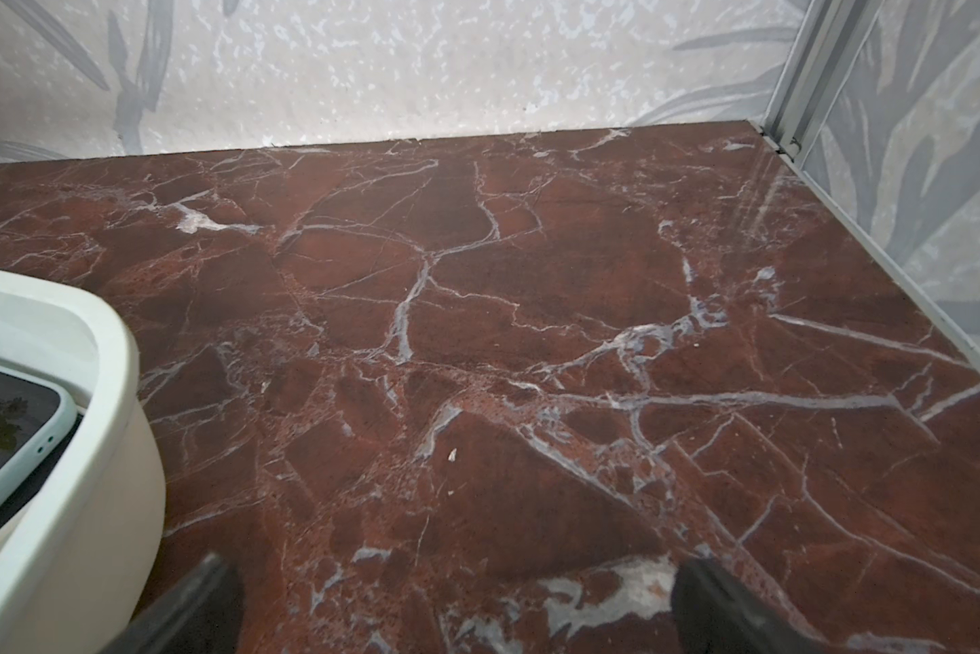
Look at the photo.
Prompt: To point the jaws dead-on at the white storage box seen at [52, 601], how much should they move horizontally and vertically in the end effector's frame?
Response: Translate 101 mm to the left and 22 mm down.

